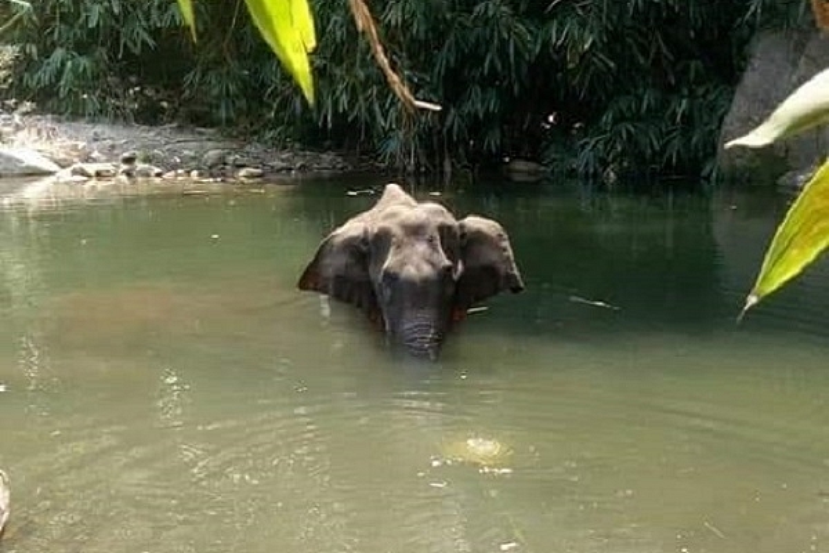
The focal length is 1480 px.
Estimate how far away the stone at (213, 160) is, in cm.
1368.0
